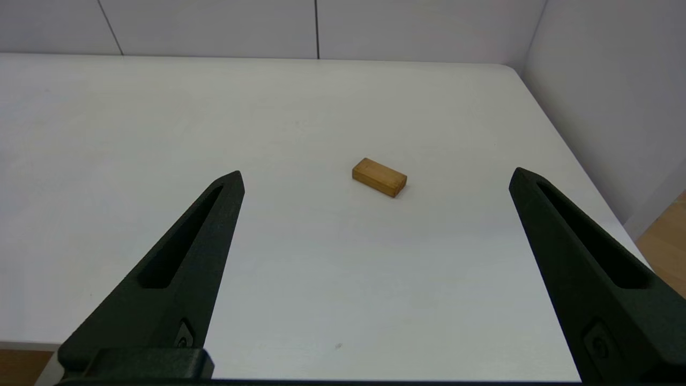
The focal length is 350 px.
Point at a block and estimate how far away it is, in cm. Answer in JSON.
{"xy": [377, 176], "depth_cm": 40.0}
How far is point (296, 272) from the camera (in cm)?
32.4
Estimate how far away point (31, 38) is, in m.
0.668
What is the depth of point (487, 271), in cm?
32.7
